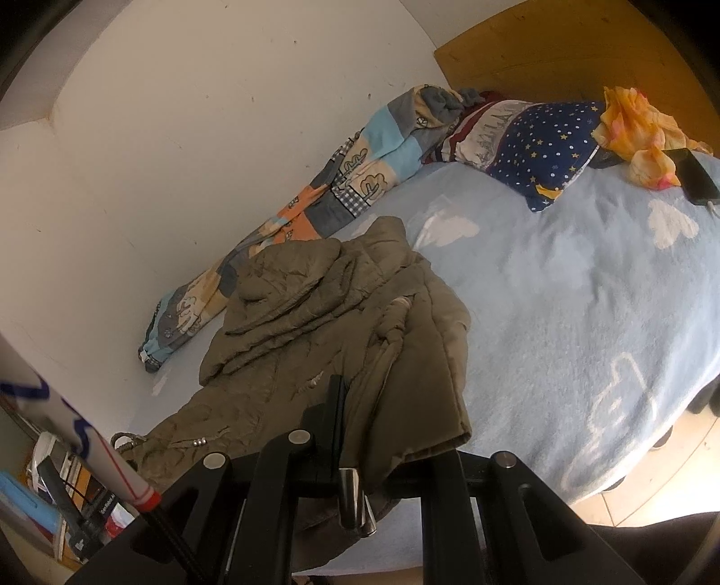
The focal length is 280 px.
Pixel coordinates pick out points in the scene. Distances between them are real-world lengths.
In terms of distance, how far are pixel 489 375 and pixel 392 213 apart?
1.772ft

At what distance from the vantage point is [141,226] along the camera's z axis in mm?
1172

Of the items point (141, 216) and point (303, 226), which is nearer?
point (303, 226)

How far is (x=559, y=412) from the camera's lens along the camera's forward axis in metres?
0.178

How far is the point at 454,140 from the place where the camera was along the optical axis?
0.688 metres

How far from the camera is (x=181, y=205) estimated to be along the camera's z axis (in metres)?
1.161

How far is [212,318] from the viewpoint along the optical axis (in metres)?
0.985

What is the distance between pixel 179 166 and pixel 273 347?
124.8 centimetres

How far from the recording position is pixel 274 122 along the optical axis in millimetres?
1009

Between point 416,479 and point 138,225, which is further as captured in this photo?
point 138,225

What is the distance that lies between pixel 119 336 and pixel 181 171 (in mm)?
862

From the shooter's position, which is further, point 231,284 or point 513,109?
point 231,284

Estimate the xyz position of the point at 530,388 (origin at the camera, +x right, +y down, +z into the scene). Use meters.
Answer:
(0.158, 0.070, 0.208)

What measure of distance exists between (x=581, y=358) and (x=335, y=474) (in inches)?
9.60

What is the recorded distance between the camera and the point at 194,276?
1.392 metres

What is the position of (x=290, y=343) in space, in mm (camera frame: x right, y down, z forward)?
(-102, 50, 425)

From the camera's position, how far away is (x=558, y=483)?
0.140 metres

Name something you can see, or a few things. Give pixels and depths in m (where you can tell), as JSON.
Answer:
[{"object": "orange-yellow crumpled cloth", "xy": [639, 131]}, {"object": "black phone", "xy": [695, 176]}, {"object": "dark blue star-print pillow", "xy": [540, 149], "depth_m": 0.368}]
